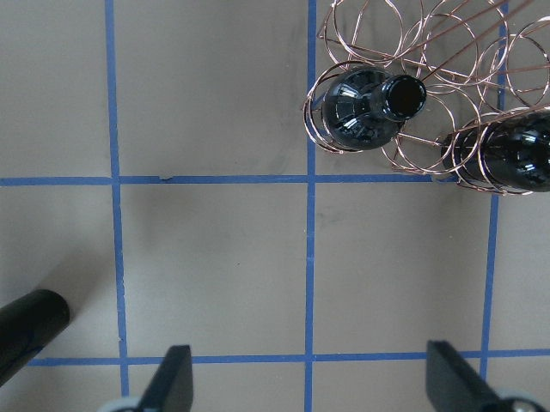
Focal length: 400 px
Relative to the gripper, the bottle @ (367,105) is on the right.
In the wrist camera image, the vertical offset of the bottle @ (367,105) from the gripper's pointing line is 4.7 inches up.
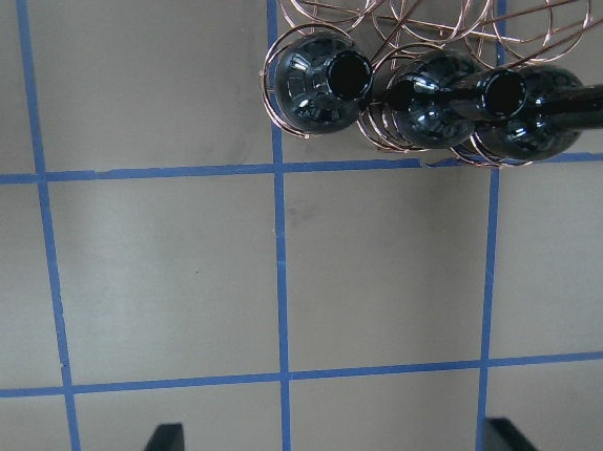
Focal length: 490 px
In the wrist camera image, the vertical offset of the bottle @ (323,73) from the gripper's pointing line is 5.7 inches up.
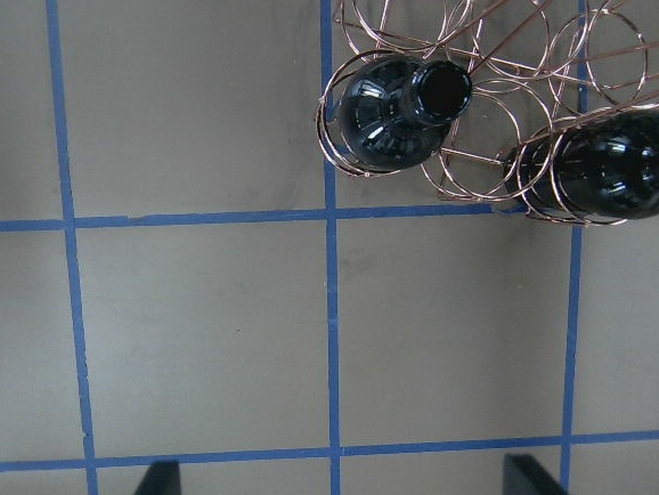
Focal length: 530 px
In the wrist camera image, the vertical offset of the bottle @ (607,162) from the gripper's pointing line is 4.3 inches up.
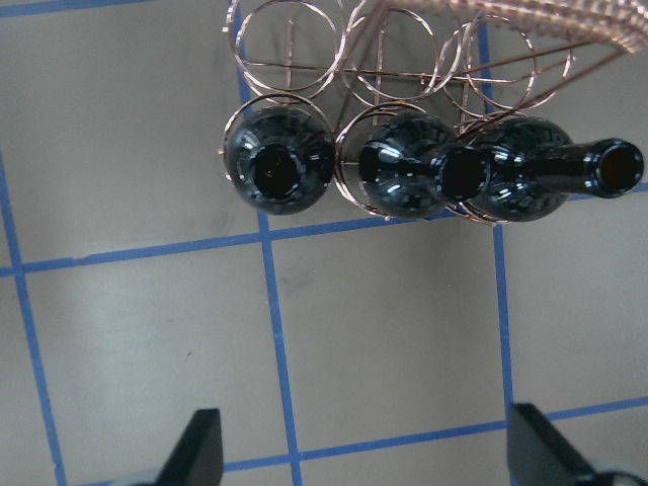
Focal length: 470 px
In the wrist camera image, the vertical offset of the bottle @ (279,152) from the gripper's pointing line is 3.7 inches up.
